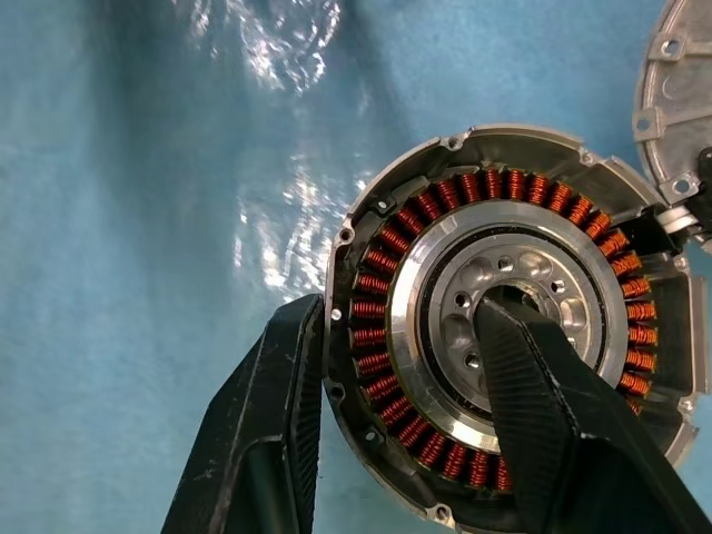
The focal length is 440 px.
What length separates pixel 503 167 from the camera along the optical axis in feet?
0.360

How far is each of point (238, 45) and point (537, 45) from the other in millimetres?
110

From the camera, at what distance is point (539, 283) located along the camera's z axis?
10.4 cm

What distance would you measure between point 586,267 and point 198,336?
11.3 centimetres

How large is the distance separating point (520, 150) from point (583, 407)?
2.62 inches

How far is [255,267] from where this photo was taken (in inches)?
5.68

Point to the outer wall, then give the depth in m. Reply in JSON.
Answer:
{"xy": [344, 384], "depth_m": 0.103}

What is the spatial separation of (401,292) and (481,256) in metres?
0.021

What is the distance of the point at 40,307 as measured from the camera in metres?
0.144

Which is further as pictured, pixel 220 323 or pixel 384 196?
pixel 220 323

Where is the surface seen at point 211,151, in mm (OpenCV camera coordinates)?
(-49, -41, 155)

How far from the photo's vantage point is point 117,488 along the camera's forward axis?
0.130m

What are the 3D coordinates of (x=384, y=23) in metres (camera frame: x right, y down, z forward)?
(0.012, -0.092, 0.163)

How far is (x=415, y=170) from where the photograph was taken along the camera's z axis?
0.107m

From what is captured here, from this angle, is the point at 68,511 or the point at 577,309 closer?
the point at 577,309

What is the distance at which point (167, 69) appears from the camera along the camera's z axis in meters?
0.163

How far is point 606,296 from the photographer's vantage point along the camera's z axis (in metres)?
0.104

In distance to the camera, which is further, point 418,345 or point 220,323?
point 220,323
